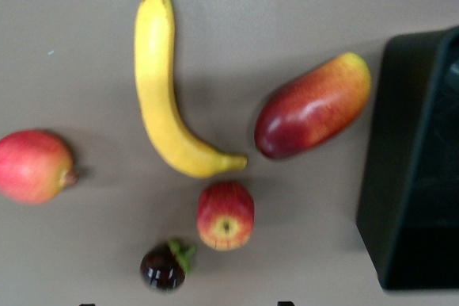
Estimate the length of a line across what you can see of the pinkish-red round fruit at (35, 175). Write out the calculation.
Physical size ≈ 7.7 cm
Opposite edges: (14, 132), (48, 201)
Size in the image = √((48 − 14)² + (201 − 132)²) = 77 px
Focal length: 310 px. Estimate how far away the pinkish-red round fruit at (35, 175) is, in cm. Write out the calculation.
Depth = focal length × physical size ÷ size in the image = 310 × 7.7 ÷ 77 = 31.0 cm
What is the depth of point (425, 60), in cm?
22.9
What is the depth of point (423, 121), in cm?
23.7
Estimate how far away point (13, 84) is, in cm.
32.3
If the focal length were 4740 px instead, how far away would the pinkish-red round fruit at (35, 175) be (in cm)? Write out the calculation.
Depth = focal length × physical size ÷ size in the image = 4740 × 7.7 ÷ 77 = 474.0 cm
